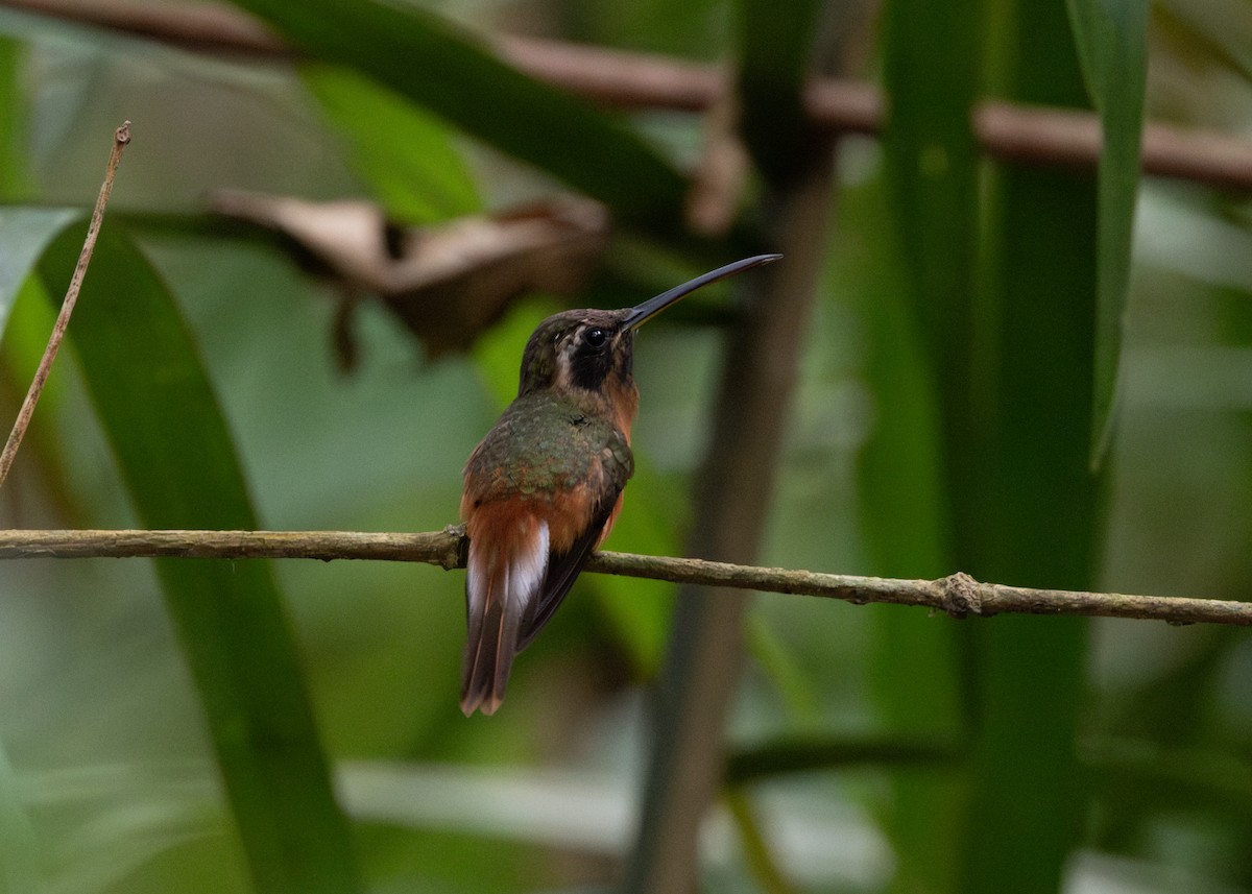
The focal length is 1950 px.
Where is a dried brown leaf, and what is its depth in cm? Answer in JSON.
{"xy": [437, 256], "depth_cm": 30.8}
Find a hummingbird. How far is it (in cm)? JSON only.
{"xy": [551, 480], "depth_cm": 27.2}
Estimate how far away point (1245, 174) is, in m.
0.314
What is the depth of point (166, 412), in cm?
25.0
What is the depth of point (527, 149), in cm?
29.3
